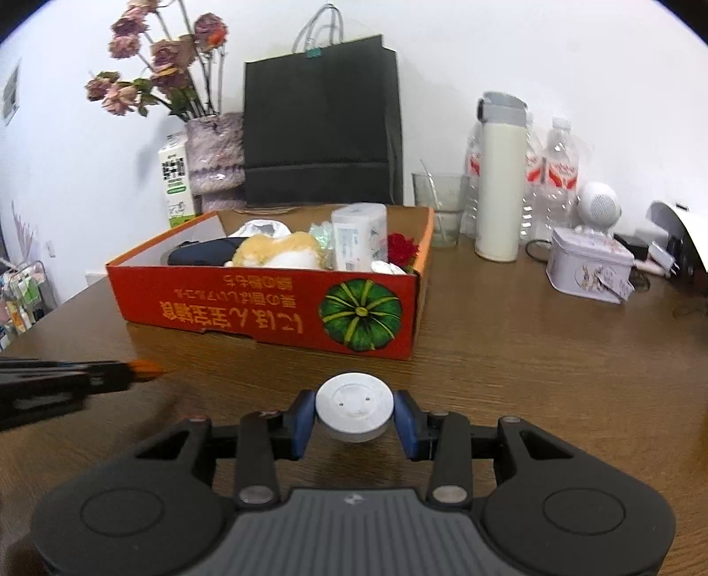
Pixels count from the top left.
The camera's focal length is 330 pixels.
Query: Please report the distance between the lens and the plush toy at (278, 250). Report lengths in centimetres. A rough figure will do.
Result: 32 cm
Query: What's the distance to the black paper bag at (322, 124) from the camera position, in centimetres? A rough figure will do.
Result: 43 cm
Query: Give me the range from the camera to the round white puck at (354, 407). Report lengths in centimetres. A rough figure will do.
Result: 13 cm
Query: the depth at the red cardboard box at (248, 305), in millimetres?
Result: 248 mm
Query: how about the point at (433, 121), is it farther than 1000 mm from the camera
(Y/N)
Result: N
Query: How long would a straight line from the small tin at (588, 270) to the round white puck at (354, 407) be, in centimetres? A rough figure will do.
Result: 34 cm
